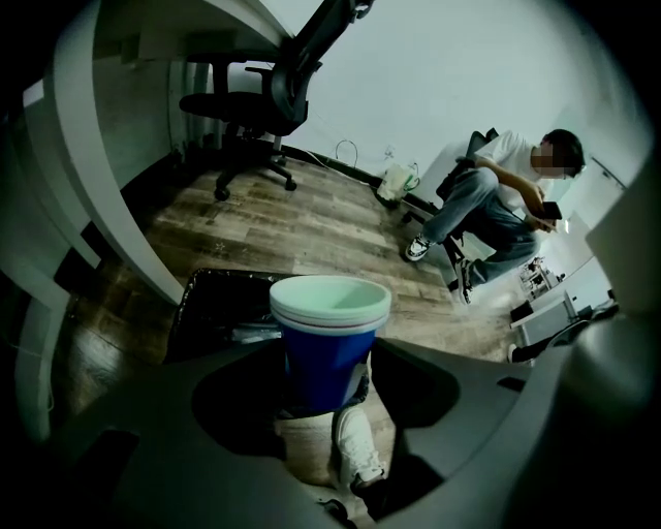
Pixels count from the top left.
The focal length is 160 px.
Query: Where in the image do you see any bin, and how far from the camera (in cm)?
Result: (x=212, y=311), 22.9cm
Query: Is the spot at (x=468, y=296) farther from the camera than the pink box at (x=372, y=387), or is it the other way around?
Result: no pink box visible
